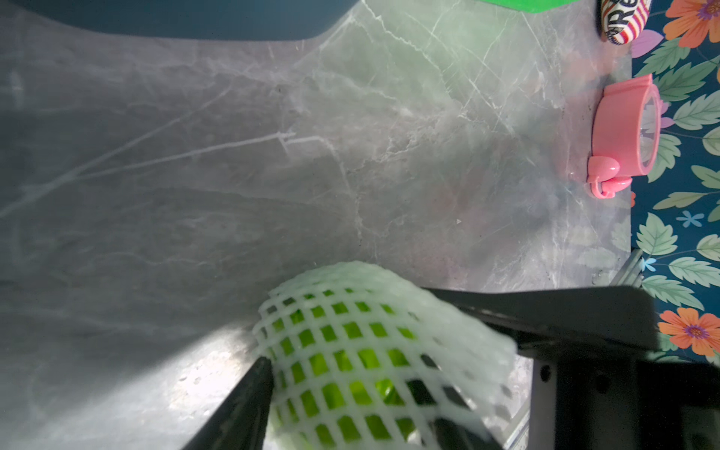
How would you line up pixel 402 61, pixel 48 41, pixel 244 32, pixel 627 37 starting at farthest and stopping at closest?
pixel 627 37 → pixel 402 61 → pixel 244 32 → pixel 48 41

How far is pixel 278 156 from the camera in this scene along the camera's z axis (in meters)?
0.125

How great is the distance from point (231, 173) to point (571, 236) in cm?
40.0

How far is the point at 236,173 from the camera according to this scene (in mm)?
116

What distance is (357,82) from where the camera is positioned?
144 millimetres

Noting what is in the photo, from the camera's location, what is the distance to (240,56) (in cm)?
11.3

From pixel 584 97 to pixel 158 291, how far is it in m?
0.461

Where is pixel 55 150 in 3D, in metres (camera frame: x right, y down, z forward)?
(-0.101, -0.025, 0.087)

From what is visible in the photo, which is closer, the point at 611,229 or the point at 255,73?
the point at 255,73

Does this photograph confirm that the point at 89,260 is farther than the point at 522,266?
No

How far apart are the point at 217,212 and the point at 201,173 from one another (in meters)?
0.017

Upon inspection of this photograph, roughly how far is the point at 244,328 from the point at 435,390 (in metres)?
0.093

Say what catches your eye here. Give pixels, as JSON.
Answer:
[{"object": "foam net", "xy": [390, 296]}, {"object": "held custard apple", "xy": [343, 363]}]

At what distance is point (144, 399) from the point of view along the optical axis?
106 millimetres

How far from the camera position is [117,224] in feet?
0.318

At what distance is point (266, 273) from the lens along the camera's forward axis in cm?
12.7

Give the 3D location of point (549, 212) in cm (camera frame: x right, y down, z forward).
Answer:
(22.8, -1.5, 28.4)

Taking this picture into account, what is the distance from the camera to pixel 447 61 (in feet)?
0.591
